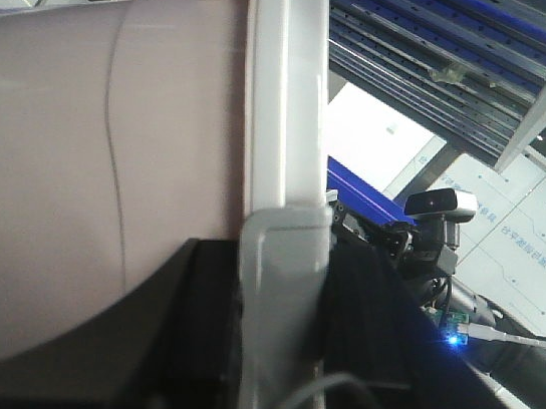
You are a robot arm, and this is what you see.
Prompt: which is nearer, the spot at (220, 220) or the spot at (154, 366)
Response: The spot at (154, 366).

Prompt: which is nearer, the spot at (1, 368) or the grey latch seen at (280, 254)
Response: The spot at (1, 368).

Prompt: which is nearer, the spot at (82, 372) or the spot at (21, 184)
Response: The spot at (82, 372).

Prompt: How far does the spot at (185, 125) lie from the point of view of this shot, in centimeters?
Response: About 10.7 cm.

